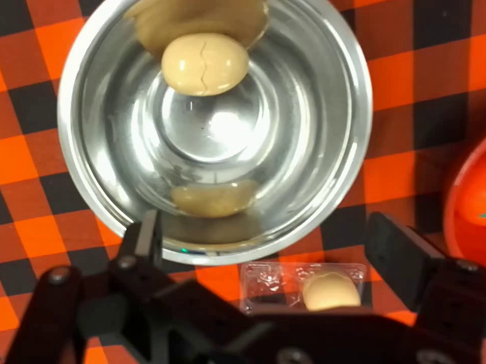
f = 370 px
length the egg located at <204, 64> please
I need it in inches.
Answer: My estimate is 2.5 inches.
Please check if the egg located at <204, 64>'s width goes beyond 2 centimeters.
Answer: yes
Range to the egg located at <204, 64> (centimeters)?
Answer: 26.1 centimeters from the camera.
